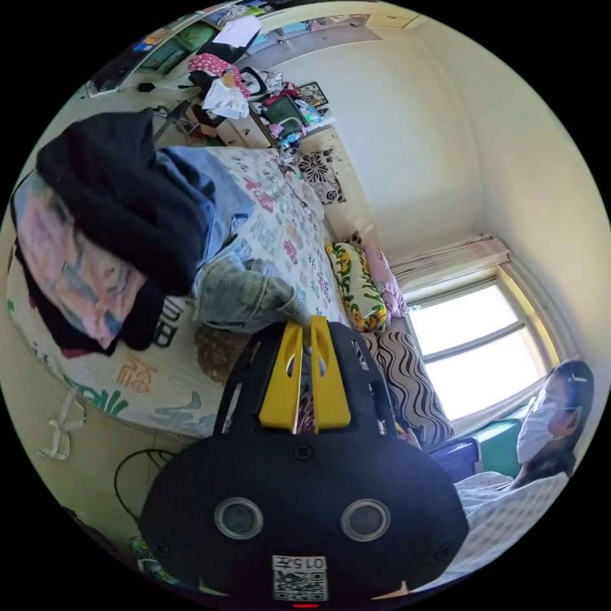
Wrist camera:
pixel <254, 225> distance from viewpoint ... 1.8 feet.
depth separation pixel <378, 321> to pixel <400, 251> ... 2.5 feet.
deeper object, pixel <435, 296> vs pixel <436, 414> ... Pixel <435, 296>.
